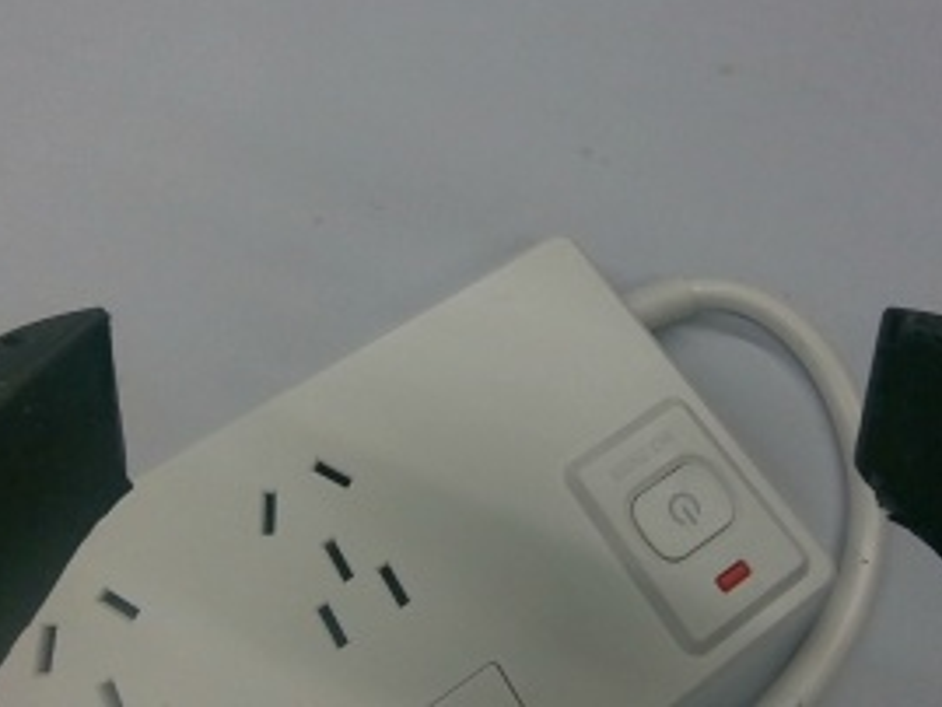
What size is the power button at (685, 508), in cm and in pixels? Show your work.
Physical size ≈ 1.8 cm
Edges: (645, 538), (721, 482)
Size in pixels = √((721 − 645)² + (538 − 482)²) = 94 px
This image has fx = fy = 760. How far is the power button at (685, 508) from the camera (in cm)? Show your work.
Distance from the camera = focal length × physical size / size in pixels = 760 × 1.8 / 94 = 14.6 cm
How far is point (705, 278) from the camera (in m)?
0.179
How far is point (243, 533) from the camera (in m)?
0.141
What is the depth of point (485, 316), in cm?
16.0
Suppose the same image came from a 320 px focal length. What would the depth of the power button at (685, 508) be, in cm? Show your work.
Distance from the camera = focal length × physical size / size in pixels = 320 × 1.8 / 94 = 6.1 cm
